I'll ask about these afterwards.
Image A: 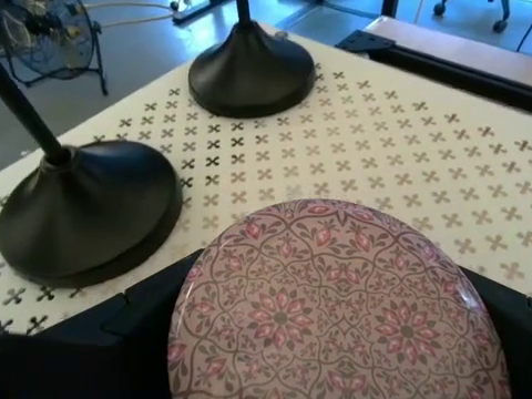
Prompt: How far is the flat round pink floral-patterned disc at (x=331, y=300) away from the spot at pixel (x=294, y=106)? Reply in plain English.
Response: Straight line: 13.0 cm.

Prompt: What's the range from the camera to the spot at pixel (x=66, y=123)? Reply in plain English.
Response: 186.5 cm.

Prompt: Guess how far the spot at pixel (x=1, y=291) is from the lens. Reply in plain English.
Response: About 12.5 cm.

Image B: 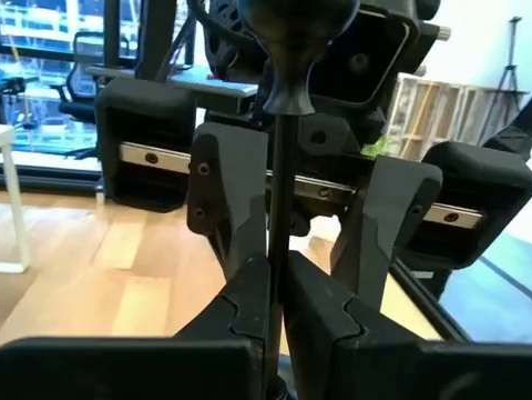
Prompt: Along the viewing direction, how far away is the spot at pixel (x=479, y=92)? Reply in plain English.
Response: About 336.7 cm from the camera.

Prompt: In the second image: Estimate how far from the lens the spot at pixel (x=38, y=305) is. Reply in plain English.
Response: 32.2 cm or so.

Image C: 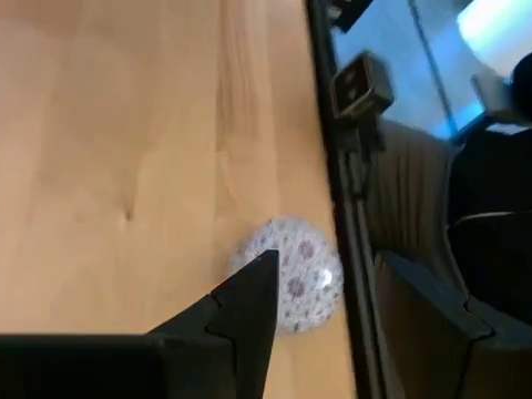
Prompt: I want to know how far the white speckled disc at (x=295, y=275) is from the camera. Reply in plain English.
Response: I'd estimate 19.1 cm.

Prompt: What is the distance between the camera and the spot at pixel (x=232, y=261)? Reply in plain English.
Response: 22.1 cm from the camera.

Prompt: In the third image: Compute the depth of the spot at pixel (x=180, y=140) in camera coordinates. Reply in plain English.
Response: It's 24.1 cm away.

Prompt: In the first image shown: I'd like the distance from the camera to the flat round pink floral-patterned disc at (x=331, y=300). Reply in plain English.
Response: It's 6.7 cm away.

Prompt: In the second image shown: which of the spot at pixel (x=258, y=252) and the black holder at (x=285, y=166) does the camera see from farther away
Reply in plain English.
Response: The spot at pixel (x=258, y=252), it's more distant.

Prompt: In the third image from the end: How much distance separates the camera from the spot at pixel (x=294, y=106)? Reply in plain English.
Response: Its depth is about 17.9 cm.

